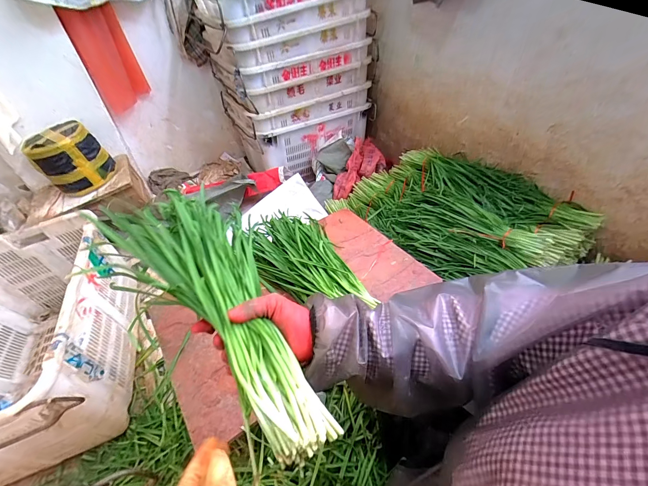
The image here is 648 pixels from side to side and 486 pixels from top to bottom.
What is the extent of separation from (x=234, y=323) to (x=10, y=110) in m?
1.564

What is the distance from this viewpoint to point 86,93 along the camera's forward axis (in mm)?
1377

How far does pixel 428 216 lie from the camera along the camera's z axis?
3.679 feet

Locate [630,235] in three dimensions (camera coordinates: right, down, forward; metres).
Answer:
(1.001, -0.023, 0.973)

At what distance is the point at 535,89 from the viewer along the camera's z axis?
1.018 metres

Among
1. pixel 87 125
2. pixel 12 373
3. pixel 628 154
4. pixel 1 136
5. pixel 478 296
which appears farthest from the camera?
pixel 87 125

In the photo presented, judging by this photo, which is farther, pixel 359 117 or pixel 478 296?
pixel 359 117

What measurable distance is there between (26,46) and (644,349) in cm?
185.6

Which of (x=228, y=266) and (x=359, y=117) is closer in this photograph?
(x=228, y=266)

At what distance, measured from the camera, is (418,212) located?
114.7cm

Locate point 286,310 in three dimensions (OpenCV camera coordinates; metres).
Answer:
(-0.045, 0.083, 0.376)

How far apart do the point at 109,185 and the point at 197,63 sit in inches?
32.47

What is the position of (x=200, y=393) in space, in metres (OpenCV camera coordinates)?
(-0.225, 0.276, 0.570)

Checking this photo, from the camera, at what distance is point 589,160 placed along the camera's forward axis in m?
0.999

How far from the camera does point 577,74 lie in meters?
0.921

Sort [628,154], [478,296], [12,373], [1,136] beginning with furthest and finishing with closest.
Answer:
[1,136], [12,373], [628,154], [478,296]

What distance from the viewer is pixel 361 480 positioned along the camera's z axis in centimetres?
56.0

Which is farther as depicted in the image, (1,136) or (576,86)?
(1,136)

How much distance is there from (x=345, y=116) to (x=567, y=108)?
1.024m

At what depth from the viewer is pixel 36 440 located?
710 mm

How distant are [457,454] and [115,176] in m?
1.591

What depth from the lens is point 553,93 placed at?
3.219ft

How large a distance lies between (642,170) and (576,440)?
42.33 inches
